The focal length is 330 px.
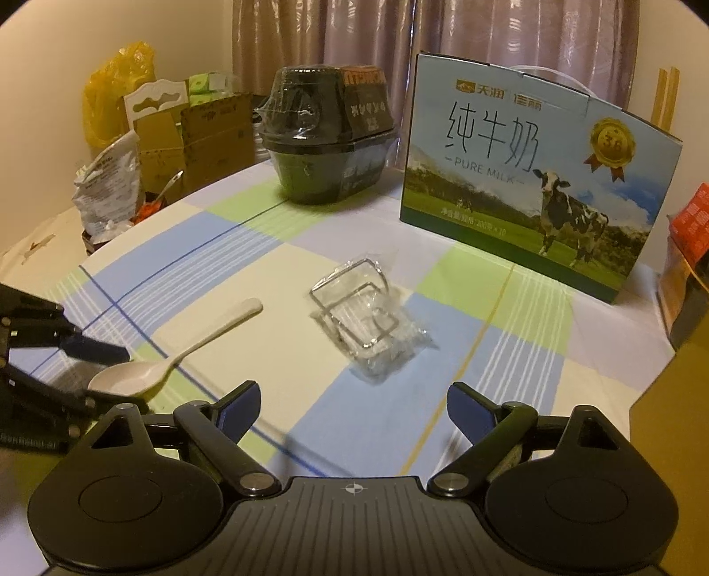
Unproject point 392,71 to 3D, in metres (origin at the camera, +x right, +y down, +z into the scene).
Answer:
(0.160, -0.909, 1.041)

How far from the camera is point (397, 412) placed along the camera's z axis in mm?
181

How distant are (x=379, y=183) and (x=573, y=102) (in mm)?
294

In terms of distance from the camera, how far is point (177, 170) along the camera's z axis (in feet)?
2.934

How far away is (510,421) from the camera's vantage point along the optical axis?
0.081 meters

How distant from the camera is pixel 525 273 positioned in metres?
0.298

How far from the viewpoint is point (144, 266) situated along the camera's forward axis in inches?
11.13

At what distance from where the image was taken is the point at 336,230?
13.44 inches

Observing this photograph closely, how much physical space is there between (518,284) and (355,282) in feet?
0.534

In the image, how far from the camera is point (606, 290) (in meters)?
0.267

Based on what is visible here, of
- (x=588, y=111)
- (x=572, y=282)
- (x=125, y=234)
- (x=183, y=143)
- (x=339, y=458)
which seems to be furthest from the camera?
(x=183, y=143)

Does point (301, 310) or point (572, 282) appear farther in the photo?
point (572, 282)

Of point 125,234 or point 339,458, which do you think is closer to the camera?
point 339,458

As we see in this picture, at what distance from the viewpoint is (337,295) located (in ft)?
0.754

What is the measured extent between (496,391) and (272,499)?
0.586ft

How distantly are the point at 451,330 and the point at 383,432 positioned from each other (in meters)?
0.098

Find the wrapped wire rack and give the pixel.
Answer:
[370,328]

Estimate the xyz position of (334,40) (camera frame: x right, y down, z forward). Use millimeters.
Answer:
(-67, -1087, 1039)
